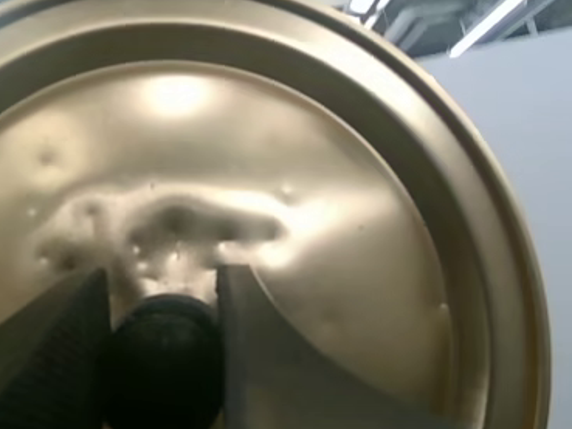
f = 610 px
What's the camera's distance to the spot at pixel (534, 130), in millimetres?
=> About 509 mm.
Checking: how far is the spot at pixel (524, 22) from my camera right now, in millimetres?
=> Somewhere near 4631 mm.
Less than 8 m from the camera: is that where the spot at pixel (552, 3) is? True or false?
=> true
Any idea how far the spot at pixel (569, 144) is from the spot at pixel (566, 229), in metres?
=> Close to 0.070 m.
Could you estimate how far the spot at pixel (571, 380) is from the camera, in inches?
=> 20.0 in from the camera.
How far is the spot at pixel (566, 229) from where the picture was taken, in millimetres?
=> Approximately 508 mm.
